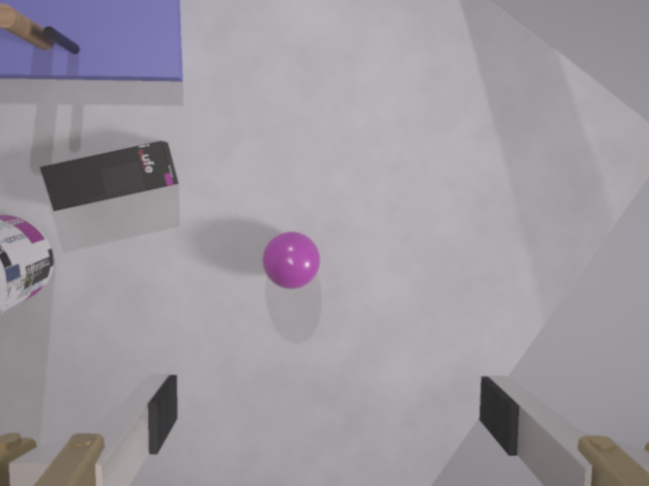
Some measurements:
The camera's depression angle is 78 deg.
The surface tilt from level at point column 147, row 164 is 0 deg.
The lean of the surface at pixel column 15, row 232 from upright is 0 deg.
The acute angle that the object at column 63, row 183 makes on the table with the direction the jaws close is 13 deg.
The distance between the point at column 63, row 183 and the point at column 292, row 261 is 16.5cm.
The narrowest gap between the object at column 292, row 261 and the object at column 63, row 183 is 7.8cm.
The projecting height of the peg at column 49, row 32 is 3.7cm.
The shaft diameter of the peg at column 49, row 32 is 0.7cm.
